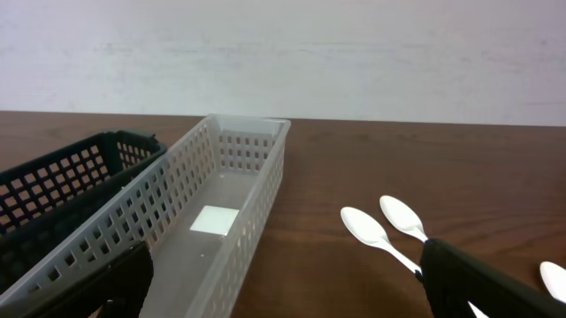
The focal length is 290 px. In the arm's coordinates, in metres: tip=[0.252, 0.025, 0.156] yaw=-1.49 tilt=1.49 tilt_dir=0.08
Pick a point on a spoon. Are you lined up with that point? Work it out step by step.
Spoon: at (551, 275)
Spot straight below the gripper: below the picture
Gap right in the picture ≈ 0.252 m
Gap up in the picture ≈ 0.119 m
Picture right, in the arm's axes = (cos(yaw), sin(yaw)) = (cos(-1.49), sin(-1.49)) = (0.081, -0.997)
Picture up, in the arm's axes = (-sin(yaw), cos(yaw)) = (0.997, 0.081)
Move = gap right × picture right + gap up × picture up = 0.252 × (0.081, -0.997) + 0.119 × (0.997, 0.081) = (0.139, -0.242) m
Target = tip + move = (0.252, 0.025) + (0.139, -0.242) = (0.391, -0.217) m
Length of the move = √(0.139² + (-0.242)²) = 0.279 m
Lined up (within 0.02 m)? 0.279 ≥ 0.02, so no
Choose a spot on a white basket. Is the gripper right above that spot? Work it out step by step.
White basket: at (218, 170)
Spot straight below the gripper: below the picture
Gap right in the picture ≈ -0.102 m
Gap up in the picture ≈ 0.306 m
Picture right, in the arm's axes = (cos(yaw), sin(yaw)) = (cos(-1.49), sin(-1.49)) = (0.081, -0.997)
Picture up, in the arm's axes = (-sin(yaw), cos(yaw)) = (0.997, 0.081)
Move = gap right × picture right + gap up × picture up = -0.102 × (0.081, -0.997) + 0.306 × (0.997, 0.081) = (0.297, 0.126) m
Target = tip + move = (0.252, 0.025) + (0.297, 0.126) = (0.549, 0.151) m
Length of the move = √(0.297² + 0.126²) = 0.323 m
Lined up (within 0.02 m)? 0.323 ≥ 0.02, so no
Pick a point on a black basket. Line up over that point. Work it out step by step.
Black basket: at (57, 188)
Spot straight below the gripper: below the picture
Gap right in the picture ≈ -0.278 m
Gap up in the picture ≈ 0.217 m
Picture right, in the arm's axes = (cos(yaw), sin(yaw)) = (cos(-1.49), sin(-1.49)) = (0.081, -0.997)
Picture up, in the arm's axes = (-sin(yaw), cos(yaw)) = (0.997, 0.081)
Move = gap right × picture right + gap up × picture up = -0.278 × (0.081, -0.997) + 0.217 × (0.997, 0.081) = (0.194, 0.295) m
Target = tip + move = (0.252, 0.025) + (0.194, 0.295) = (0.446, 0.320) m
Length of the move = √(0.194² + 0.295²) = 0.353 m
Lined up already (within 0.02 m)? 0.353 ≥ 0.02, so no
